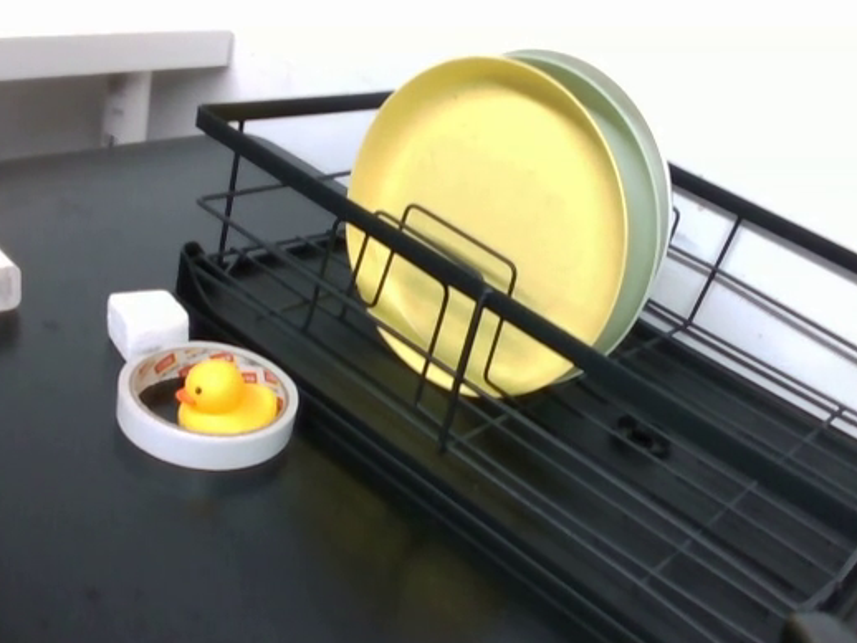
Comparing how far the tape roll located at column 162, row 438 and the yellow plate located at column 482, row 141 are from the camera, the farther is the yellow plate.
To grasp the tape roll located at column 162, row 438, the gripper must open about 9.0 centimetres.
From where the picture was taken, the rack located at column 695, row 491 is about 58.1 centimetres away.
